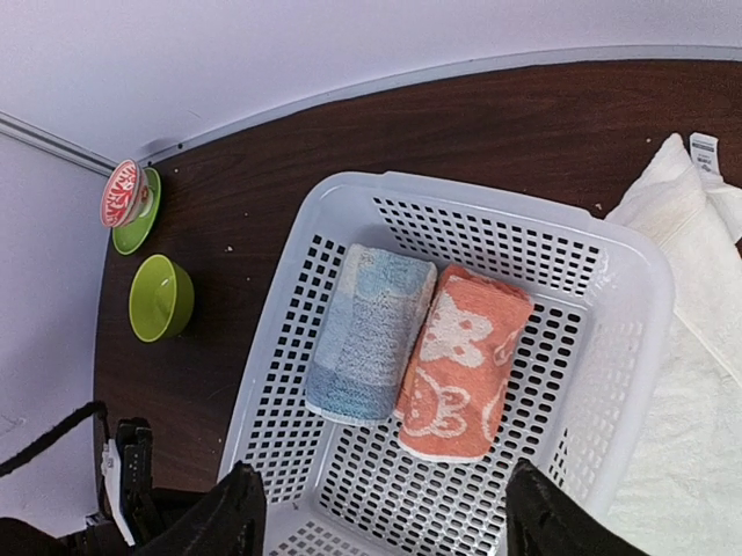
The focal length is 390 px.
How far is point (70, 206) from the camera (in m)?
0.590
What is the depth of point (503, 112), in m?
0.353
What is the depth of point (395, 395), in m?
0.295
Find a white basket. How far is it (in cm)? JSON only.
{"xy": [346, 492], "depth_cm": 34.3}
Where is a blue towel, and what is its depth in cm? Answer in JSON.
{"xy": [379, 301], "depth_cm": 28.3}
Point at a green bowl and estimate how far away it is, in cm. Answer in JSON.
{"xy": [160, 298], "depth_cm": 48.8}
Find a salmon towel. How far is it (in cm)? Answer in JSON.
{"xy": [452, 396], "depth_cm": 26.2}
